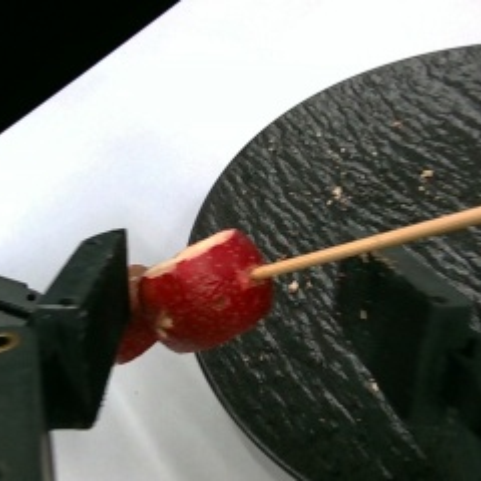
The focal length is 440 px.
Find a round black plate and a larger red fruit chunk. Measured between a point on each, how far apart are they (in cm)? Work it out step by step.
Round black plate: pixel (467, 125), depth ≈ 19.1 cm
Larger red fruit chunk: pixel (205, 301), depth ≈ 9.7 cm
Offset in the image plane ≈ 13.4 cm
Depth offset = 19.1 - 9.7 = 9.4 cm
Distance = √(offset in the image plane² + depth offset²) = √(13.4² + 9.4²) = 16.4 cm
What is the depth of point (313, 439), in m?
0.133
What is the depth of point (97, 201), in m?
0.305
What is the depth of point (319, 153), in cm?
21.7
